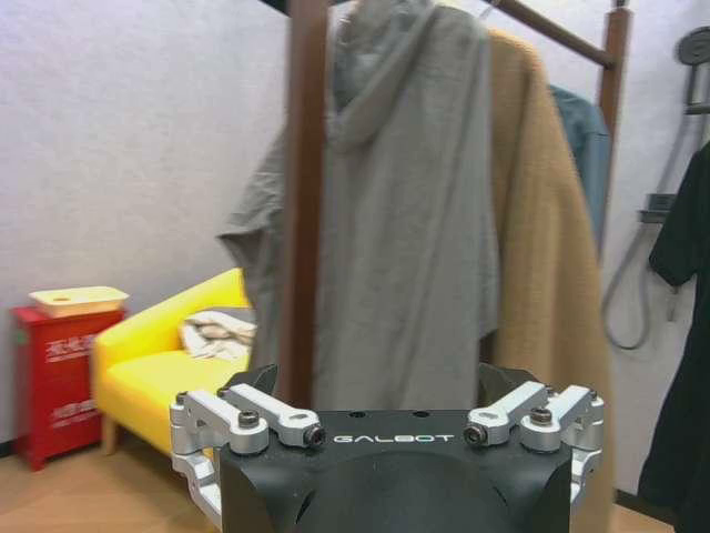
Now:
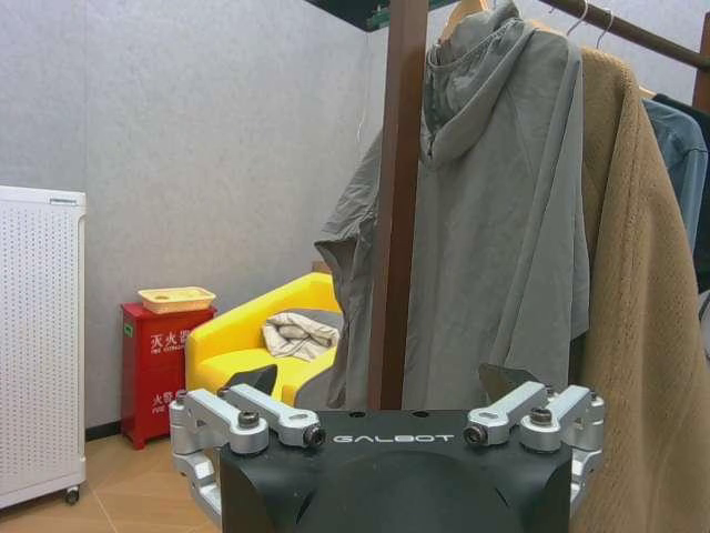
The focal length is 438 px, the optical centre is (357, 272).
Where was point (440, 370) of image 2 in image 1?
[350, 373]
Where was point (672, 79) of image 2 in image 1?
[575, 75]
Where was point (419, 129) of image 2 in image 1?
[323, 111]
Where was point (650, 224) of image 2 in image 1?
[557, 216]
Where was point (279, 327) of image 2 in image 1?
[199, 326]
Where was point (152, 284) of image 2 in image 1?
[49, 285]
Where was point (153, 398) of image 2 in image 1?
[52, 411]
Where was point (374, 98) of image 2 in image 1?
hidden
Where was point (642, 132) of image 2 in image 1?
[548, 120]
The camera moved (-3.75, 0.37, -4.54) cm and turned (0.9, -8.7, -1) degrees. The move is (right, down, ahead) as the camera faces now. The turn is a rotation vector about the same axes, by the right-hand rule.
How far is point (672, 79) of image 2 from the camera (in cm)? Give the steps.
In image 1: (575, 75)
Lens distortion: small
With the camera's turn undone = (575, 75) rotated by (-0.9, 8.7, 1) degrees = (667, 70)
Disparity in y = 70 − 79 = -9 px, too small to triangulate
Estimated depth ≈ 159.4 cm
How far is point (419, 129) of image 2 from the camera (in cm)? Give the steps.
In image 1: (323, 111)
Lens distortion: small
With the camera's turn undone = (323, 111) rotated by (-0.9, 8.7, 1) degrees = (392, 119)
Disparity in x = 392 − 419 = -27 px
Pixels from centre = 392 − 357 = 35 px
Depth = (focal length × move right − pixels from centre × move ahead) ÷ disparity = (438 × (-3.75) − 35 × (-4.54)) ÷ (-27) = (-1642.5 − (-158.9)) ÷ (-27) = -1483.6 ÷ (-27) = 54.9 cm
